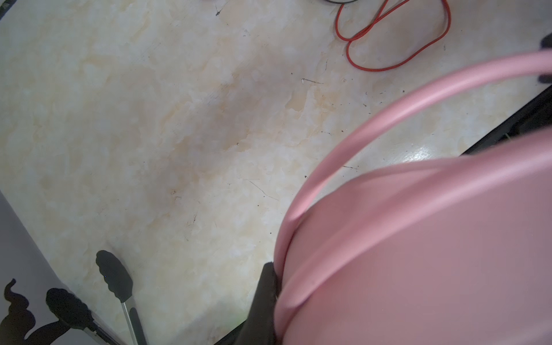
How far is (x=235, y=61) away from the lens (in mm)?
325

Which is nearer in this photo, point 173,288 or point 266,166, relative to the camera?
point 266,166

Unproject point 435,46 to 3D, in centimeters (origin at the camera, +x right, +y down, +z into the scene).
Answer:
(23.7, -16.5, 29.1)

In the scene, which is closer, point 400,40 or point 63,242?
point 400,40

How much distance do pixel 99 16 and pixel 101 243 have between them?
390 mm

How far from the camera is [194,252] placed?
0.342 metres

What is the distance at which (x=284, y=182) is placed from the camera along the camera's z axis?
321mm

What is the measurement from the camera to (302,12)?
310 millimetres

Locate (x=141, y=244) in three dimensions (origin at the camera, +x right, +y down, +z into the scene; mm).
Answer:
(-252, 137, 352)

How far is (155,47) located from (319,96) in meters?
0.298

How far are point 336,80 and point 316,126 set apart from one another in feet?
0.246

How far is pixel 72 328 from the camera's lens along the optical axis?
0.336 metres

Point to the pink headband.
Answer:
(418, 239)

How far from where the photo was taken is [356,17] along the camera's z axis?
30.1cm

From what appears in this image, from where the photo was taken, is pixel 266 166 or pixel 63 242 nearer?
pixel 266 166

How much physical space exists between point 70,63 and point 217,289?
473 mm

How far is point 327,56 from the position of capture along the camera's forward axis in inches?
12.12

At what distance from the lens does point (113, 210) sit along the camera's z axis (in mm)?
357
